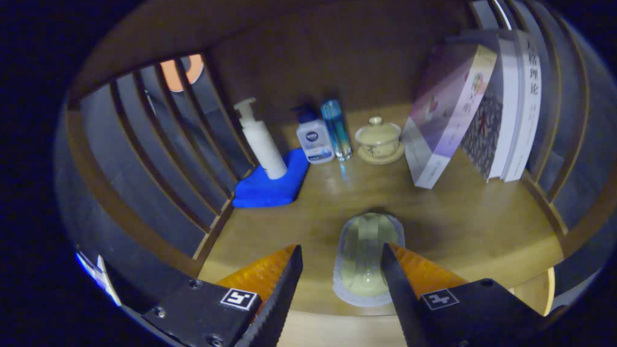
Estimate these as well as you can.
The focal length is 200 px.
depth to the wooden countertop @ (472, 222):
171 mm
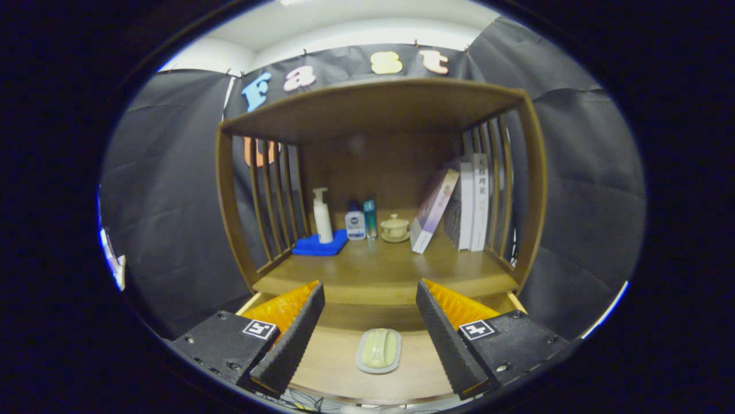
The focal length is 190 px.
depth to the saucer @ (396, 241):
522 mm
